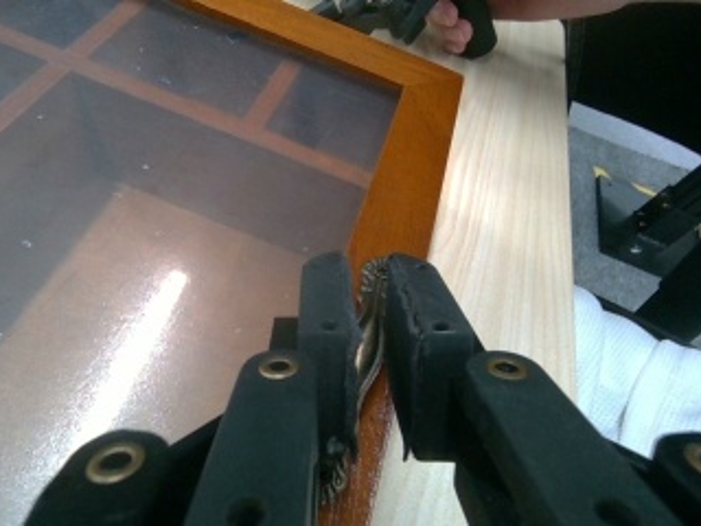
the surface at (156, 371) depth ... 6.0 in
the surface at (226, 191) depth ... 7.8 in
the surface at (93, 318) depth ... 6.1 in
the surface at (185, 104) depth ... 8.5 in
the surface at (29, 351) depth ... 5.4 in
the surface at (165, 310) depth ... 6.5 in
